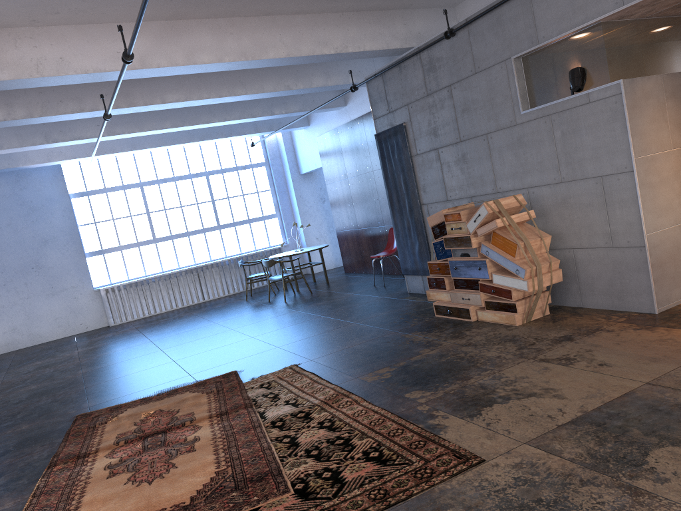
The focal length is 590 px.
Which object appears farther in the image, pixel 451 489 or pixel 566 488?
pixel 451 489

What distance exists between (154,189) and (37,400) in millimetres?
7345

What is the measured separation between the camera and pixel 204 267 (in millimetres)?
13836

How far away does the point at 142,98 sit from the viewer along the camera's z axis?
8175mm

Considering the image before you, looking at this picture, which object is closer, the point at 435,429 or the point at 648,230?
the point at 435,429

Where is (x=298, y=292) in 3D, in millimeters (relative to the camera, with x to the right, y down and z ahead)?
(-1375, 491, 12037)

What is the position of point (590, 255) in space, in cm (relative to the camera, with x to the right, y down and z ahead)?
(228, -13, 595)

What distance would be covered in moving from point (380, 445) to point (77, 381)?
18.6ft

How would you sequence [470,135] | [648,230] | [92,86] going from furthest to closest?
[92,86]
[470,135]
[648,230]

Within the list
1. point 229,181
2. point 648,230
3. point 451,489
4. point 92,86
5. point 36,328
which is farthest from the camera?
point 229,181

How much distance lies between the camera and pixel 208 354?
779 centimetres

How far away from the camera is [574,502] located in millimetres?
2766

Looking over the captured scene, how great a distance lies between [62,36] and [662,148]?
19.9ft

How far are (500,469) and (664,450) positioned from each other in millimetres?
843

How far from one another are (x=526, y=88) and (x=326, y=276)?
7.02 meters

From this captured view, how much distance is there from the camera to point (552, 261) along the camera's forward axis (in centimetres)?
593

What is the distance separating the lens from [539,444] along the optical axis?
3398 mm

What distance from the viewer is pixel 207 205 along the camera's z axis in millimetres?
14203

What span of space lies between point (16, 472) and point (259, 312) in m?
5.84

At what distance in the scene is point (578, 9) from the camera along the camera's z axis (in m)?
5.40

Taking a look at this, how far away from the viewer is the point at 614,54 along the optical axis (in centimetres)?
544

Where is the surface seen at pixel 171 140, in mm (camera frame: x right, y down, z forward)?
(-3999, -2633, 12153)

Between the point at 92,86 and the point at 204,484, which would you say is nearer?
the point at 204,484
